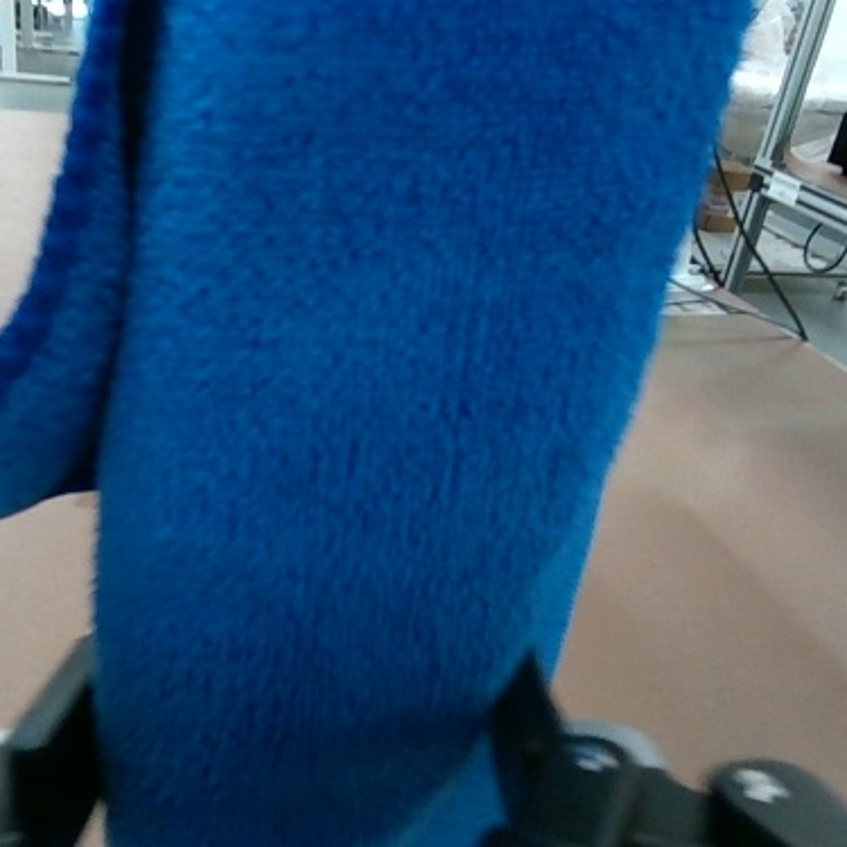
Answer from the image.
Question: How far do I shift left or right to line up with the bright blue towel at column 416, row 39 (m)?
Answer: 0.016 metres right

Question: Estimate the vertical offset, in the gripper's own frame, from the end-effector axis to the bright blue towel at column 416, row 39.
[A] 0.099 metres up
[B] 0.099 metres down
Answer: [A]

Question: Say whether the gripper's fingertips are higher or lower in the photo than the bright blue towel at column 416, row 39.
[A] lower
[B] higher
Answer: [A]

